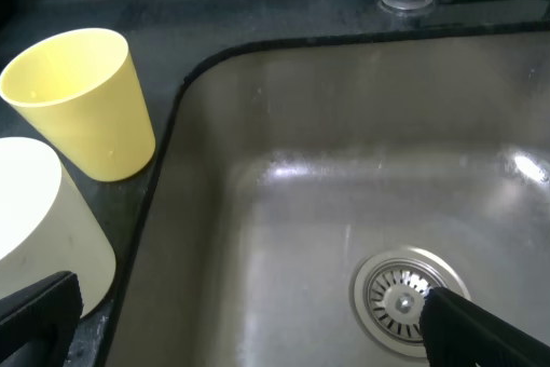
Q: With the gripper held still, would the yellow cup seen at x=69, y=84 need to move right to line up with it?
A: Yes
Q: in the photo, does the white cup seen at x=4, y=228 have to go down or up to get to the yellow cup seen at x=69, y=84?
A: Up
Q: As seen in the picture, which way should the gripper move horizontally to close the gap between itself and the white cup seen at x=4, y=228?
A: Left
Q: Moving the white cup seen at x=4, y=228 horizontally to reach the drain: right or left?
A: Right
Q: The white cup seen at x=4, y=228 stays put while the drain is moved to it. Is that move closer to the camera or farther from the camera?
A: Closer
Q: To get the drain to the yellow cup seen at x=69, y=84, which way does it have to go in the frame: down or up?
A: Up
